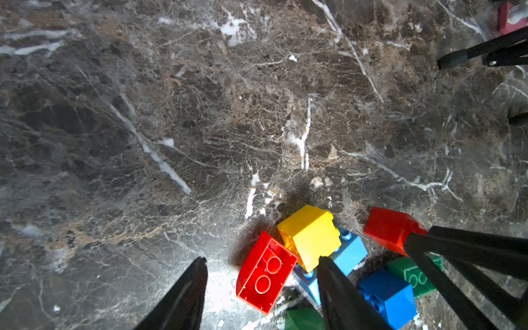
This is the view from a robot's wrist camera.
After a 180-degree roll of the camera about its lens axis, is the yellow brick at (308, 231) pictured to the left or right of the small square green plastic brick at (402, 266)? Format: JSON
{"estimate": "right"}
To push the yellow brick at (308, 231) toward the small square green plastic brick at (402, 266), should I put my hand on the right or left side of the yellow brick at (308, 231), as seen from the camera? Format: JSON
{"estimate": "left"}
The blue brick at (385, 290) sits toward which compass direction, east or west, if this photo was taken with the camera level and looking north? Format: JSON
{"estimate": "east"}
